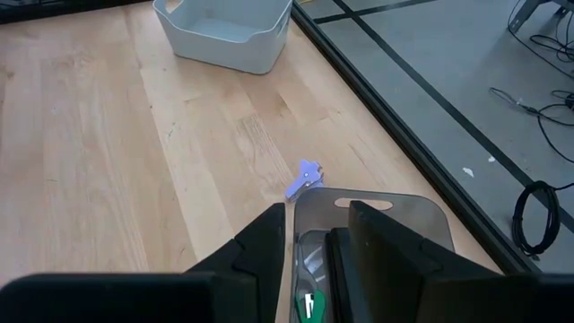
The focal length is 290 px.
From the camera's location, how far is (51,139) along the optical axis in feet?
1.26

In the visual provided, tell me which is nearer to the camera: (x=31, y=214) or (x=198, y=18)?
(x=31, y=214)

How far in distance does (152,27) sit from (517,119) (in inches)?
75.60

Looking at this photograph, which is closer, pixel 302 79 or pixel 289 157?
pixel 289 157

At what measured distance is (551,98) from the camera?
1.77 m

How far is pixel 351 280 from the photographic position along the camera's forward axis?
255 mm

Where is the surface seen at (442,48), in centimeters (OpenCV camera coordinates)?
(107.3, -80.6, 200.8)

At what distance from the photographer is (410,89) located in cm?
174.3

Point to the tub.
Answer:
(227, 32)

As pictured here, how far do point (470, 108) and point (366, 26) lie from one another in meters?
0.94

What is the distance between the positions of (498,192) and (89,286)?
168.1cm

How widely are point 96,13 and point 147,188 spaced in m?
0.42

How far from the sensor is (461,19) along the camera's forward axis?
7.383 ft

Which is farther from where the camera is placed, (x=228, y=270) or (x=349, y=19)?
(x=349, y=19)

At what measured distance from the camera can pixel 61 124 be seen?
39.9cm

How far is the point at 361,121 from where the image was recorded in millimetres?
433

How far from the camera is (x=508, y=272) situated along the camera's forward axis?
0.32 metres

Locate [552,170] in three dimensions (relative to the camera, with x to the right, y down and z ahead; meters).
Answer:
(1.340, 0.031, 1.460)
